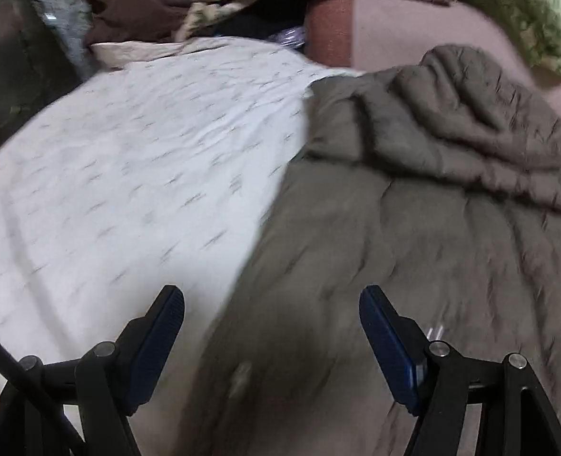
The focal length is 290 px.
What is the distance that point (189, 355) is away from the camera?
7.84 inches

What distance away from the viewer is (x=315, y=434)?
0.462 ft

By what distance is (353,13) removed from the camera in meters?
0.492

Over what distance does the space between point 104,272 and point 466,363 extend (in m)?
0.279

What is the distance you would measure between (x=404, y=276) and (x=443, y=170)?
0.403 feet

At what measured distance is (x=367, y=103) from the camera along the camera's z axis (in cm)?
29.1

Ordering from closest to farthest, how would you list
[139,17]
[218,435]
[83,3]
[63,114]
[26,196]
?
[218,435], [26,196], [63,114], [139,17], [83,3]

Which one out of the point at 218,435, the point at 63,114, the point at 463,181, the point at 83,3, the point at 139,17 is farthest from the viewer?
the point at 83,3

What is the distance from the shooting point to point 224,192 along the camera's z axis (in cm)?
31.1

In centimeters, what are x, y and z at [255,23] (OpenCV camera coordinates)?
(-5.9, -49.6, 58.6)

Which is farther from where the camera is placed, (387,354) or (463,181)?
(463,181)

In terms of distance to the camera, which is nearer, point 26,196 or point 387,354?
point 387,354

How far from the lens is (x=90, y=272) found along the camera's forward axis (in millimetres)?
238

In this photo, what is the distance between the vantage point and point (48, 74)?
680 mm

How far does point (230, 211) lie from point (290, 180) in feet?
0.223

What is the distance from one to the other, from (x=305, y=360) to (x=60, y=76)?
1.164m

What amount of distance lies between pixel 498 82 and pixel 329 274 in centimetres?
38.6

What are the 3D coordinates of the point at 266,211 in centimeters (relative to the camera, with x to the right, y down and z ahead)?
(-1.4, -1.7, 30.0)

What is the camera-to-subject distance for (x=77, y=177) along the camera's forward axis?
13.06 inches

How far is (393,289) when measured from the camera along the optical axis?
203 millimetres

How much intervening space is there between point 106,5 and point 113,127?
1.773 ft

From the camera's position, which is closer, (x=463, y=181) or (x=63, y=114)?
(x=463, y=181)

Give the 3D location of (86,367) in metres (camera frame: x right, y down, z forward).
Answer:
(-0.053, 0.039, 0.061)
